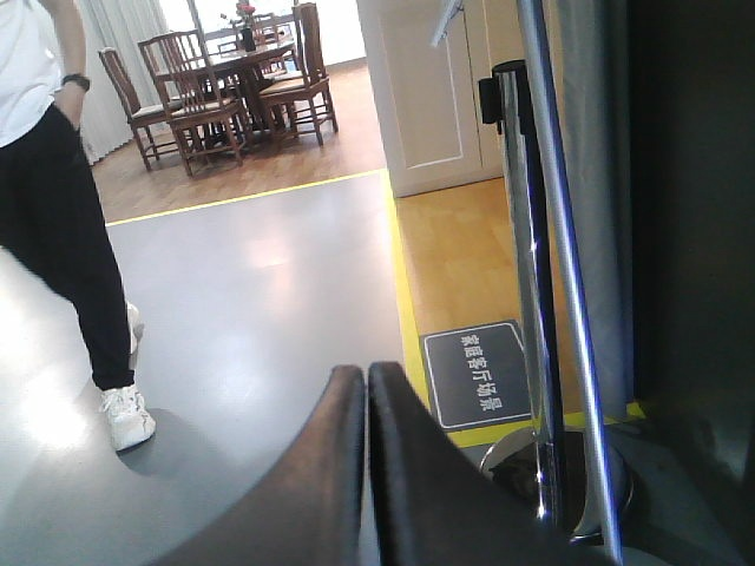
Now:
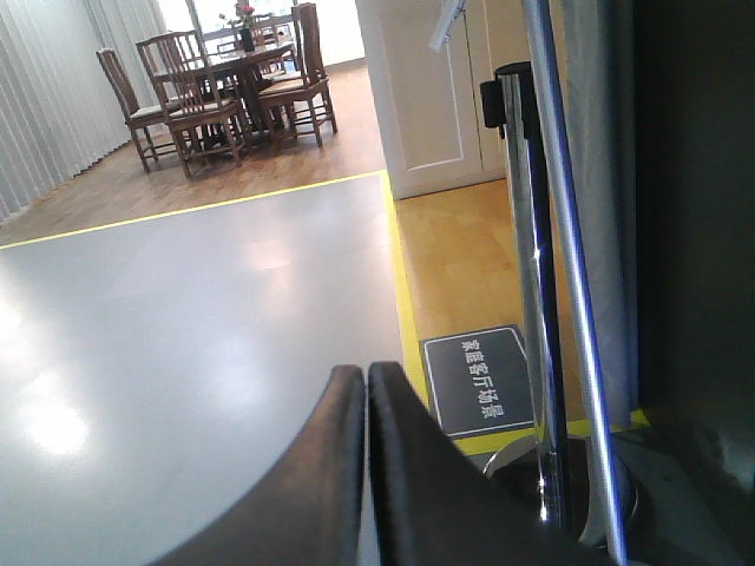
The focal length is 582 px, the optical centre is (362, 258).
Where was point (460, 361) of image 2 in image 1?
[460, 355]
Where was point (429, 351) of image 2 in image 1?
[429, 346]
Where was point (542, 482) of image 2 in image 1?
[539, 473]
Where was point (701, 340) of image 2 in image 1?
[695, 332]
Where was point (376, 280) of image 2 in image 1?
[377, 276]
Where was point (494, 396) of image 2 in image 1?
[493, 390]
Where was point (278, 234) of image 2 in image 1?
[279, 231]
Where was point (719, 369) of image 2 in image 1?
[712, 361]
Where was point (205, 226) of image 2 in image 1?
[207, 225]
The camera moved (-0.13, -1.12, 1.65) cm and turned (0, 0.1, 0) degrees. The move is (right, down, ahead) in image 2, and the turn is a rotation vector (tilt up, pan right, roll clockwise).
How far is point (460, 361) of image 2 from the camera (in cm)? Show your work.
Same point in image 1: (460, 355)
Lens distortion: small
Without the rotation = (460, 355) rotated by (0, -0.1, 0) degrees = (459, 355)
Disparity in y = 355 − 361 = -6 px, too small to triangulate
Estimated depth ≈ 154.6 cm
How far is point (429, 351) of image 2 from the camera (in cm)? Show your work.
Same point in image 1: (429, 346)
Lens distortion: small
Without the rotation = (429, 346) rotated by (0, -0.1, 0) degrees = (428, 346)
Disparity in y = 346 − 351 = -5 px, too small to triangulate
Estimated depth ≈ 155.5 cm
